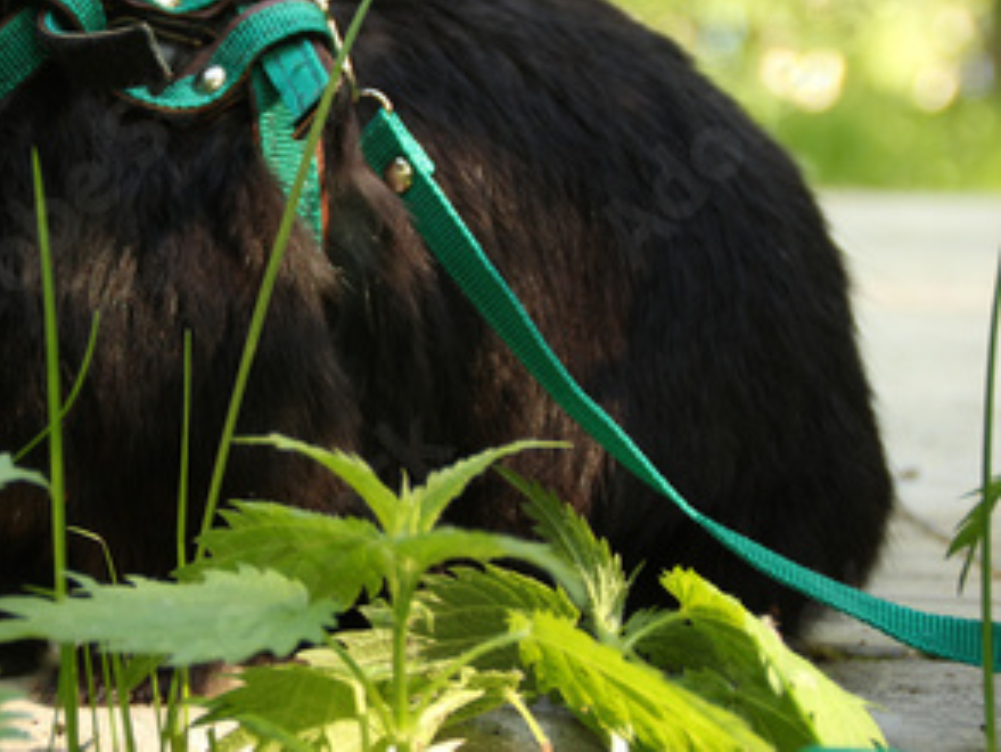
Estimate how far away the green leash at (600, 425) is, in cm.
94.7
